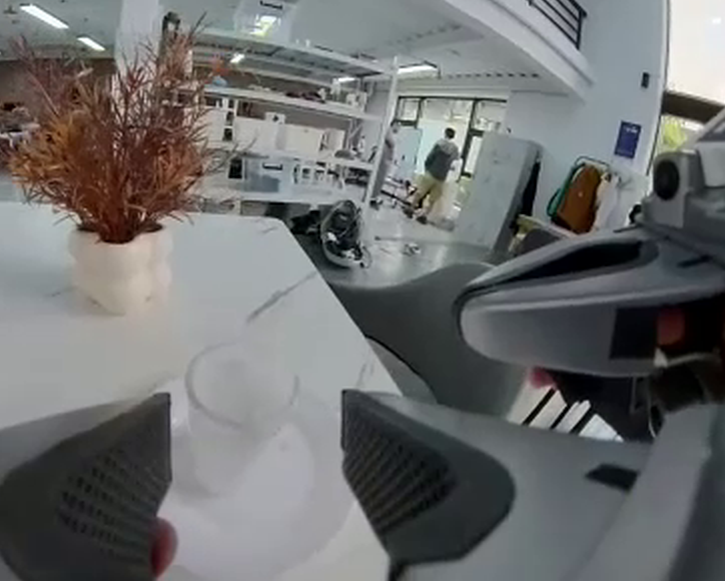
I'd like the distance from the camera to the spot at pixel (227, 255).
I'd estimate 0.41 m.
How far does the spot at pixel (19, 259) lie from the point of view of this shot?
It's roughly 0.21 m from the lens.
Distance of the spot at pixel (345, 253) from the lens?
Roughly 2.33 m.
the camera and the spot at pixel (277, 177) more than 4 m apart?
no
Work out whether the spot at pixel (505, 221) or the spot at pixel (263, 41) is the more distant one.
That's the spot at pixel (505, 221).
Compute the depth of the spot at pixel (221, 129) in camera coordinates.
It's 1.85 m away.
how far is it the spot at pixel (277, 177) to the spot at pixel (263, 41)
approx 1.09 m
